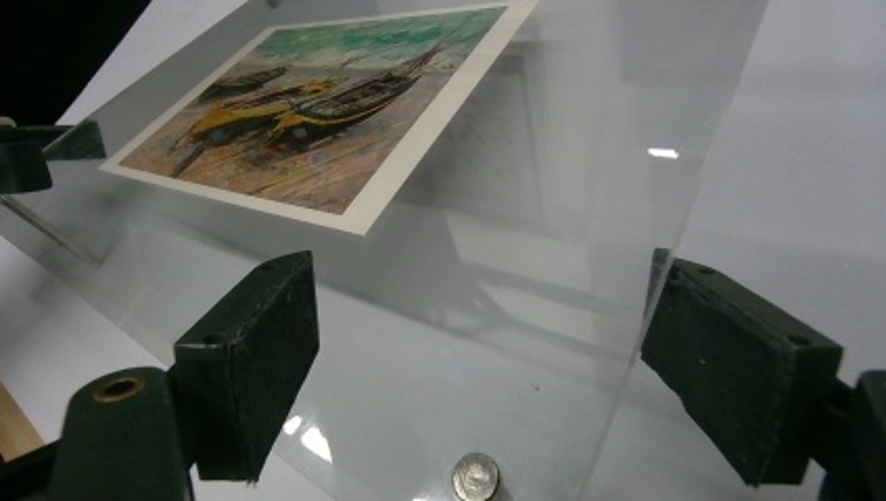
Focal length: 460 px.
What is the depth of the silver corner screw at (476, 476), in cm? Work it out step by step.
Real size ≈ 1.4 cm
Endpoints: (452, 476), (500, 476)
Size in pixels = 500 - 452 = 48 px
Distance from the camera = focal length × real size / size in pixels = 460 × 1.4 / 48 = 13.4 cm
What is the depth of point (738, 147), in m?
0.140
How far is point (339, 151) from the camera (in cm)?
15.4
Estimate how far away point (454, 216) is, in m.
0.178
